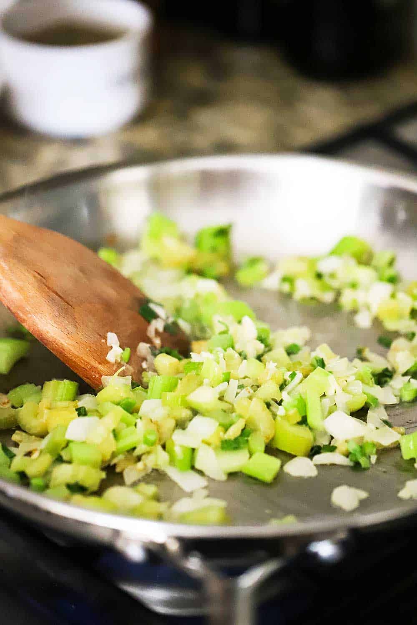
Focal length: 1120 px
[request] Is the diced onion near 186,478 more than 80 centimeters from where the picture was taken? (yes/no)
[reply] No.
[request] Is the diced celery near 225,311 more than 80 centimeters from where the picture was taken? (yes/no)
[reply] No.
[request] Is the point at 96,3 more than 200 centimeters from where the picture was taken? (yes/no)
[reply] No.
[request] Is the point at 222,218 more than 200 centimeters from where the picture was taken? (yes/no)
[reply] No.
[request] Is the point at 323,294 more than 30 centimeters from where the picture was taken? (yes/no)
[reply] Yes.
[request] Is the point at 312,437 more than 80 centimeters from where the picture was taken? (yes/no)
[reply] No.
